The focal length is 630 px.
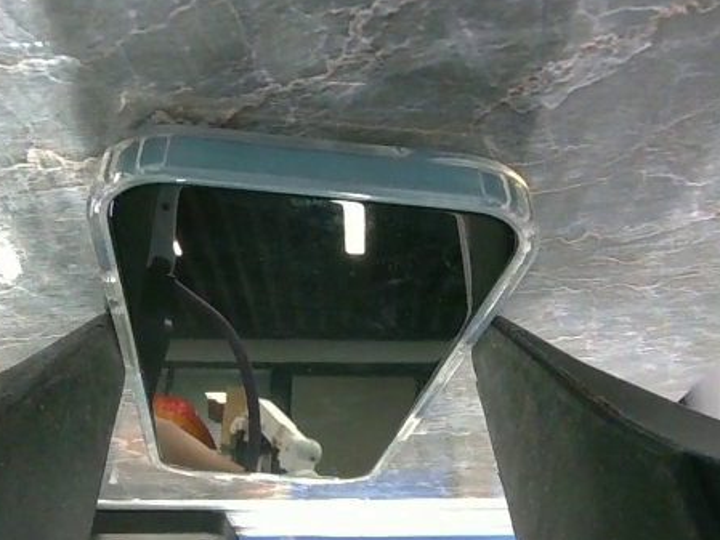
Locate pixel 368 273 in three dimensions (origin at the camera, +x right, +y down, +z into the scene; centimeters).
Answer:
(0.1, 0.1, 11.9)

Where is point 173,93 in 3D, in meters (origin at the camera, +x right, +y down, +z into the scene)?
(-0.028, -0.027, 0.093)

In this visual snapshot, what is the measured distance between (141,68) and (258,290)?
0.162 ft

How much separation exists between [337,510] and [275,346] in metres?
0.171

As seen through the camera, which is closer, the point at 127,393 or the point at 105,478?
the point at 127,393

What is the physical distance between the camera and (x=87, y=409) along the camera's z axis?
11.9cm

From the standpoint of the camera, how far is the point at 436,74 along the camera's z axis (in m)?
0.093

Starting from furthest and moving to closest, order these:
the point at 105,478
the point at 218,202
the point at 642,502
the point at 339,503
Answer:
the point at 339,503
the point at 105,478
the point at 218,202
the point at 642,502

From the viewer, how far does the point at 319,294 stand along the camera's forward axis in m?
0.124

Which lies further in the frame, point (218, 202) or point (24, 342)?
point (24, 342)

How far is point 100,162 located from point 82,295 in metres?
0.046

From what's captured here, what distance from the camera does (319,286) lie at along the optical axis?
0.400 ft

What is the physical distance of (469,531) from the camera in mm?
317

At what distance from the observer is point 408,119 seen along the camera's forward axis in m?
0.100

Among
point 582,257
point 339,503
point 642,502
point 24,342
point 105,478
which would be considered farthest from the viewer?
point 339,503

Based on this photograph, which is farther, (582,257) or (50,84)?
(582,257)

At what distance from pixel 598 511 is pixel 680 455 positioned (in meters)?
0.023

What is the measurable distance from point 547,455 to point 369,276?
4.3cm

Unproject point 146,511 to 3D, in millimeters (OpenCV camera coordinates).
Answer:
(-97, 110, 281)

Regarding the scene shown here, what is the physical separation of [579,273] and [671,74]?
2.03 inches

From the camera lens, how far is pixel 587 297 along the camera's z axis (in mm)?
145

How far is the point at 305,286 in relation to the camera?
0.122 meters

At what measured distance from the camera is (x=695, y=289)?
0.145m
